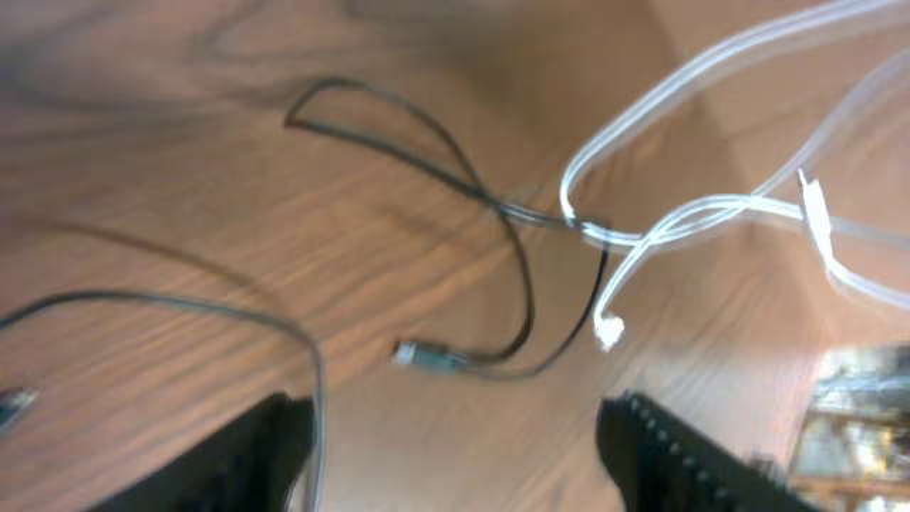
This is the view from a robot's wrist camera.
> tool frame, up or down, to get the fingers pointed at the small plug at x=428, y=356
Go down.
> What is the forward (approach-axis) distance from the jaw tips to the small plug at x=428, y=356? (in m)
Roughly 0.212 meters ahead of the tips.
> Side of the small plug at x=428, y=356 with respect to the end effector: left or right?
left
